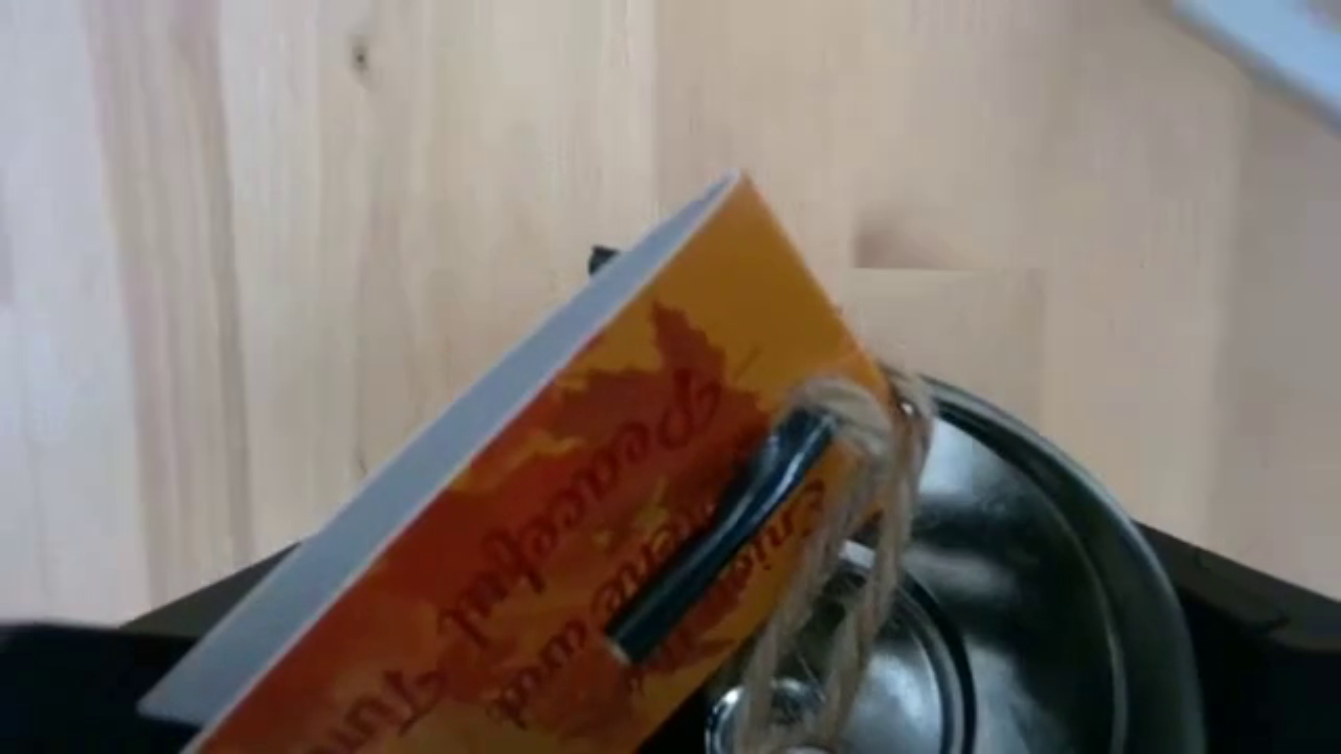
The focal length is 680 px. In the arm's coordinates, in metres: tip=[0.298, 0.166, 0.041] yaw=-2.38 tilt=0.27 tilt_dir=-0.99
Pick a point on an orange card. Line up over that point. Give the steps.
Orange card: pixel (608, 522)
Going straight down, the gripper lands at: (733, 490)
Offset right in the image: about -0.019 m
Offset up in the image: about 0.011 m, after correcting for the viewing angle (in raw pixels, the point is below the landing spot)
Image right, in the arm's axes = (cos(yaw), sin(yaw)) = (cos(-2.38), sin(-2.38)) = (-0.724, -0.690)
Image up, in the arm's axes = (-sin(yaw), cos(yaw)) = (0.690, -0.724)
Move = offset right * image right + offset up * image up = -0.019 * (-0.724, -0.690) + 0.011 * (0.690, -0.724) = (0.021, 0.005) m
New position = tip + move = (0.298, 0.166) + (0.021, 0.005) = (0.319, 0.171) m
Distance to move = sqrt(0.021^2 + 0.005^2) = 0.022 m
Already lined up (within 0.02 m)? 0.022 >= 0.02, so no
